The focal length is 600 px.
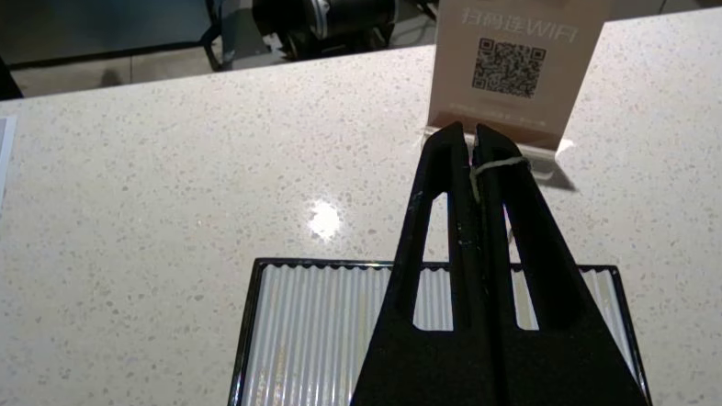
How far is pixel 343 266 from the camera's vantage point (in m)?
0.217

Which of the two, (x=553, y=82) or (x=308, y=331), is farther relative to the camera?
(x=553, y=82)

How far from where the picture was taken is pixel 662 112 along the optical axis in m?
0.470

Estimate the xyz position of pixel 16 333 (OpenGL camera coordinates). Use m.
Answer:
(-0.193, -0.073, -0.360)

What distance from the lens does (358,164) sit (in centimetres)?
44.1

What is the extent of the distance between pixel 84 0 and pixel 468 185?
180.6 centimetres

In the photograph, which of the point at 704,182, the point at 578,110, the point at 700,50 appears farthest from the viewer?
the point at 700,50

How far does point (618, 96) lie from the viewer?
48.1cm

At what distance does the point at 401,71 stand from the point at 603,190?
0.192m

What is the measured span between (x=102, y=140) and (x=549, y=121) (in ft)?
1.068

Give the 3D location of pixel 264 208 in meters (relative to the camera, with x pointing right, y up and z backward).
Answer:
(-0.064, -0.004, -0.418)

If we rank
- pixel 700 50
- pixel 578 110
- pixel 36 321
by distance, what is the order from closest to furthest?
1. pixel 36 321
2. pixel 578 110
3. pixel 700 50

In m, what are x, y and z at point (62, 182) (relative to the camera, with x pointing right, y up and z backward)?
(-0.203, 0.015, -0.430)

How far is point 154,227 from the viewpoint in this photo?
40.8 cm

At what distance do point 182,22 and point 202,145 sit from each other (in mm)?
1459

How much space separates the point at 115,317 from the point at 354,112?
222 mm

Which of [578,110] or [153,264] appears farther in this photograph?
[578,110]

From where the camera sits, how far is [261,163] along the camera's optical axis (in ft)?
1.450

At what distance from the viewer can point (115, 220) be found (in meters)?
0.411

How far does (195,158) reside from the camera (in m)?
0.445

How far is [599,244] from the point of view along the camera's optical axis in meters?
0.397

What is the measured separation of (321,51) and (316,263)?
133.2cm

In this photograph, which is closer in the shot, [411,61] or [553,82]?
[553,82]
